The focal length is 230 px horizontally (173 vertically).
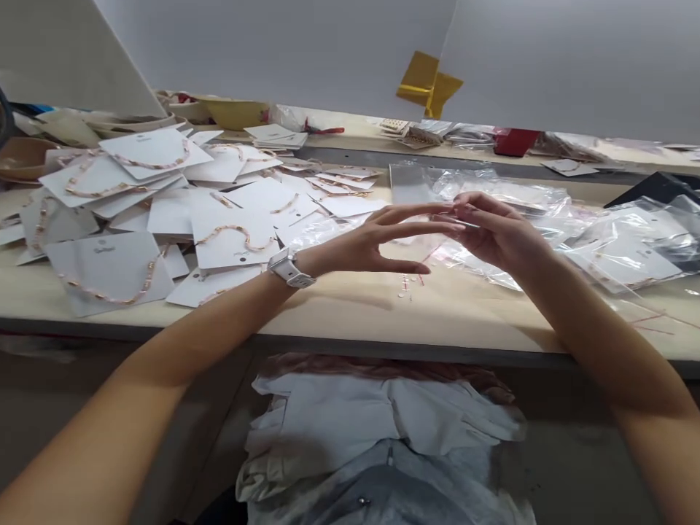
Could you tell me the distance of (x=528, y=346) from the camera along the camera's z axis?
235 mm

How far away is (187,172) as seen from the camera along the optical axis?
351 millimetres

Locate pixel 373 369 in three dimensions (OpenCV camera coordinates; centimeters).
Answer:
(4.1, 23.7, 38.7)

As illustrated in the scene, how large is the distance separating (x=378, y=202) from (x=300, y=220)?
0.150m

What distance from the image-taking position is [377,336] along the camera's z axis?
0.809 feet

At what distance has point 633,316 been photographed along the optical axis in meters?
0.258

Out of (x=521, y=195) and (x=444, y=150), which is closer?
(x=521, y=195)

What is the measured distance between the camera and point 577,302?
19.4 cm

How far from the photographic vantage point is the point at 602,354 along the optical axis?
195 mm

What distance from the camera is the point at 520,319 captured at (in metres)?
0.249

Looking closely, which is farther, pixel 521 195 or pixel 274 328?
pixel 521 195

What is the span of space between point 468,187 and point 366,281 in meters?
0.320

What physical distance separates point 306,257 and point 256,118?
690 millimetres

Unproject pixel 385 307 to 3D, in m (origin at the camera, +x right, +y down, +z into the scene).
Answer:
(0.043, 0.069, 0.269)

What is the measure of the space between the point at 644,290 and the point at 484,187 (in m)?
0.301

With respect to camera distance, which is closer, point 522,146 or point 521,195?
point 521,195

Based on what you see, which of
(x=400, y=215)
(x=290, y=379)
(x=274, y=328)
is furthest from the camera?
(x=290, y=379)

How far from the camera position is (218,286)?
28.6 centimetres

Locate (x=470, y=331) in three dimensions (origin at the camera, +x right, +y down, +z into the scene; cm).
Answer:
(13.3, 10.0, 24.5)

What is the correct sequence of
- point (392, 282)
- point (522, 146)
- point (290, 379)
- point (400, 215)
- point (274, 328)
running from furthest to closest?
point (522, 146), point (290, 379), point (392, 282), point (274, 328), point (400, 215)

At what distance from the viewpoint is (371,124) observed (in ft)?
2.440

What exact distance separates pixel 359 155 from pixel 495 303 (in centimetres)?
56.8

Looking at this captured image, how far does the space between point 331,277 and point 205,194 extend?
0.736ft
